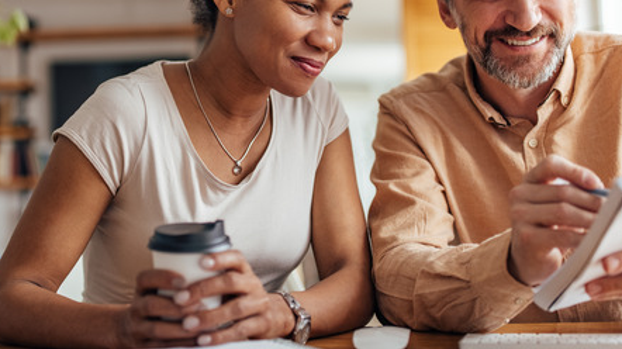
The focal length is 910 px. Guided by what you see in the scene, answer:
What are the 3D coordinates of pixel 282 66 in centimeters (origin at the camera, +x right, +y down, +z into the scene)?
(-5, -18, 149)

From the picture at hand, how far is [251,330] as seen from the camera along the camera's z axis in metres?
1.08

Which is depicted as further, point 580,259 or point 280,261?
point 280,261

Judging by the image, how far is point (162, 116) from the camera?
1.49m

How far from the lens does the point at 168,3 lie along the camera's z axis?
741 cm

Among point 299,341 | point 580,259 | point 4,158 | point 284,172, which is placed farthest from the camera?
point 4,158

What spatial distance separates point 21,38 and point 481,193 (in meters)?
6.47

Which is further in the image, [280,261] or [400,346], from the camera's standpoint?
[280,261]

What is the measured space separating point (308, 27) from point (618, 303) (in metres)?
0.65

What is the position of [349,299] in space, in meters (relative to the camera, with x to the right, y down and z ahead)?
(0.06, 0.18, 1.35)

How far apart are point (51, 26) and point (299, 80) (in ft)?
21.2

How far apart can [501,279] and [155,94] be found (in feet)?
2.14

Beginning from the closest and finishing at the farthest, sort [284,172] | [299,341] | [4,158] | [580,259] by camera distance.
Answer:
1. [580,259]
2. [299,341]
3. [284,172]
4. [4,158]

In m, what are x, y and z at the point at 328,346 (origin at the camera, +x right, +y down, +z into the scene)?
(0.02, 0.22, 1.18)

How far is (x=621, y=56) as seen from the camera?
1.62m

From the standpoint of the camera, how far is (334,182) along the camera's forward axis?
1573mm

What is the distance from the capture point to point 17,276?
4.20 ft

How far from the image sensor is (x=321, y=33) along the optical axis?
1.49 m

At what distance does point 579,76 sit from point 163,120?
0.72 m

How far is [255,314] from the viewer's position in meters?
1.09

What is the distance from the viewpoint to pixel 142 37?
7.44m

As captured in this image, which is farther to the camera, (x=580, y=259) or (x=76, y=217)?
(x=76, y=217)

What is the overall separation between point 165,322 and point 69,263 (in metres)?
0.34
